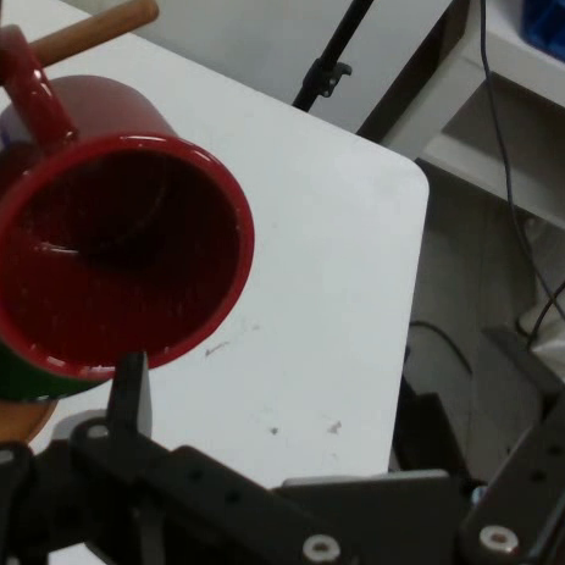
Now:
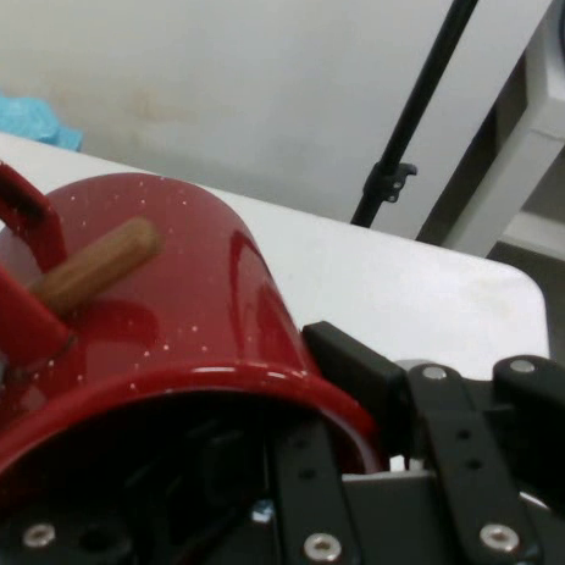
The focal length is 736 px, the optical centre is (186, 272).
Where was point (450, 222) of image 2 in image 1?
[382, 134]
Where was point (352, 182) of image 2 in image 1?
[299, 83]
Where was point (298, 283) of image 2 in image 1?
[232, 145]
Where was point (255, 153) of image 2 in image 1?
[215, 40]
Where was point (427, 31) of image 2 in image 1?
out of view
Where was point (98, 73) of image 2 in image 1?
out of view
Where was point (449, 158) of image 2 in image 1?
[388, 72]
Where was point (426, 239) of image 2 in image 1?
hidden
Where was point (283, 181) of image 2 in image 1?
[237, 72]
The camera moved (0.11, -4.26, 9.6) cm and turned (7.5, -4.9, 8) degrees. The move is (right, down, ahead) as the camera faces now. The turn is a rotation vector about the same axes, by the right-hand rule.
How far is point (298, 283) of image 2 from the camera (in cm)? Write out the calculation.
In image 1: (232, 145)
Lens distortion: small
With the camera's turn undone = (232, 145) rotated by (-7.5, 4.9, -8) degrees = (283, 232)
Parallax in y = 232 − 283 = -51 px
Pixels from centre = 232 − 272 = -40 px
Depth = (focal length × move down − pixels from centre × move ahead) ÷ parallax = (736 × (-4.26) − (-40) × 9.6) ÷ (-51) = (-3135.36 − (-384)) ÷ (-51) = -2751.36 ÷ (-51) = 53.9 cm
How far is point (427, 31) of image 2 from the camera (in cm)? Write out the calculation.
In image 1: out of view, so can't triangulate
Depth by eye ≈ 91.4 cm
